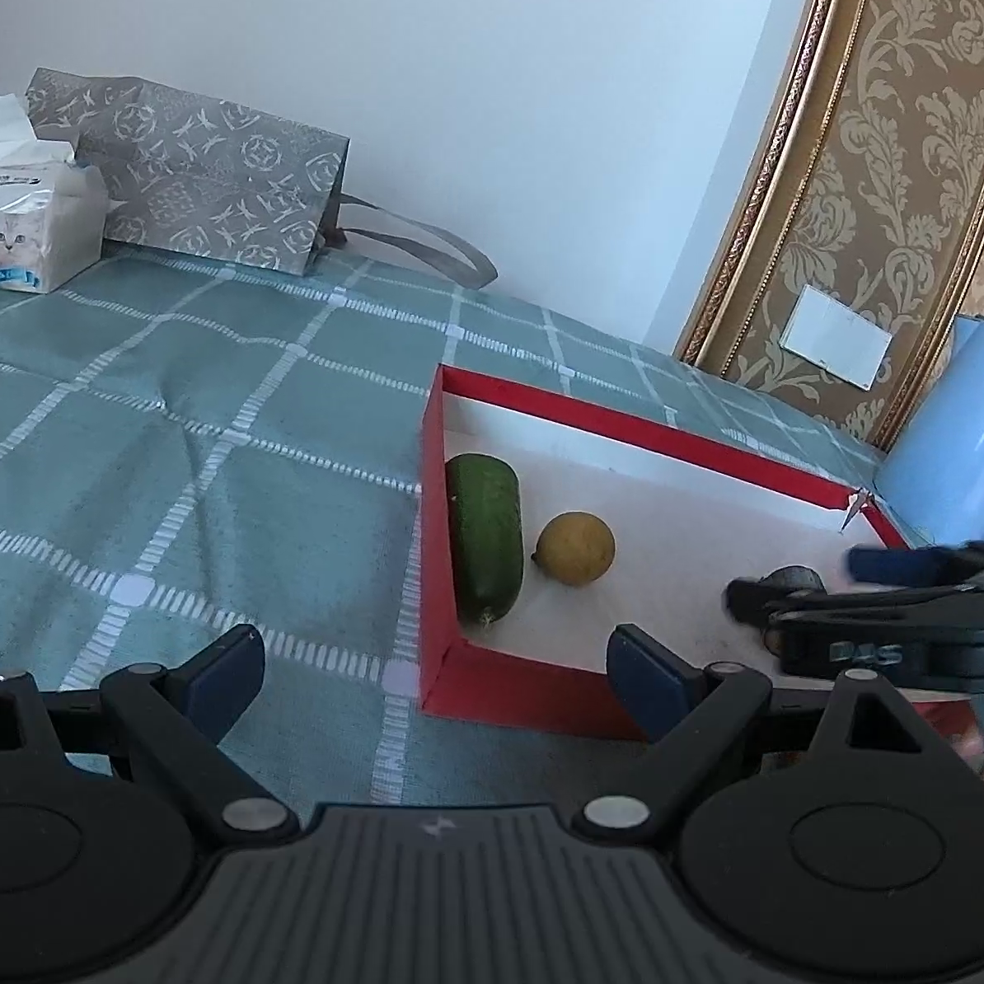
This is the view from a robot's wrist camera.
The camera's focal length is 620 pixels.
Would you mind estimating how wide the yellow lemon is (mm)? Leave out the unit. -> 32
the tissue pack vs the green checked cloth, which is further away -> tissue pack
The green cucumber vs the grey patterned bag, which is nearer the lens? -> green cucumber
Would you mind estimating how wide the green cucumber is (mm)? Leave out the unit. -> 26
